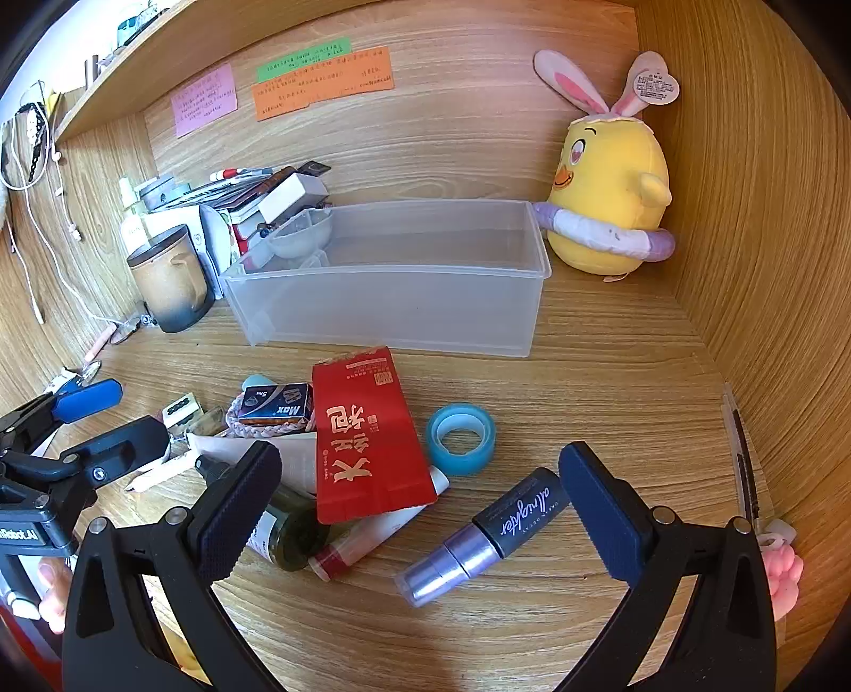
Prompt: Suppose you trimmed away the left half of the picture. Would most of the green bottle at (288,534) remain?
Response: no

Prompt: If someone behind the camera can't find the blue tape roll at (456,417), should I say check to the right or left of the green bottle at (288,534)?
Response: right

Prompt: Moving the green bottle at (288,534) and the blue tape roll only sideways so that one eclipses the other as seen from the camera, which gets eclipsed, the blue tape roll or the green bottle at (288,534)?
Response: the blue tape roll

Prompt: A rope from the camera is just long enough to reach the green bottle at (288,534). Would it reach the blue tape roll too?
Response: no

